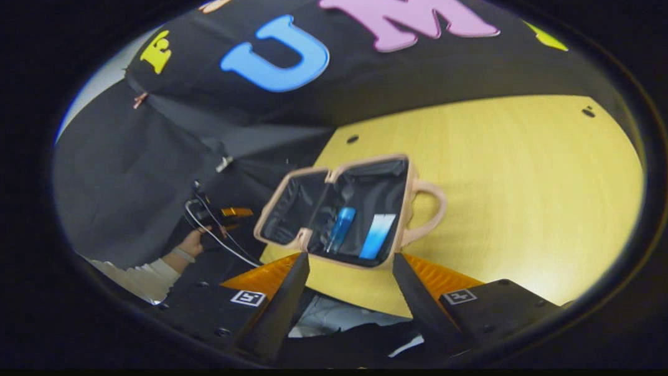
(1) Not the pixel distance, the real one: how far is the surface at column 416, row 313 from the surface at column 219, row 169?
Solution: 91.0 cm
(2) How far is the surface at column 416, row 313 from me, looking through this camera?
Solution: 7.6 cm
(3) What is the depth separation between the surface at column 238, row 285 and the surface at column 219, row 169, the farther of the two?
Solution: 66.4 cm
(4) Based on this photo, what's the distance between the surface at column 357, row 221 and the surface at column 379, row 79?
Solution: 50.5 cm
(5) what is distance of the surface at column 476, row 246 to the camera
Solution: 23.9 cm
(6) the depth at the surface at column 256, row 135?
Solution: 69.8 cm
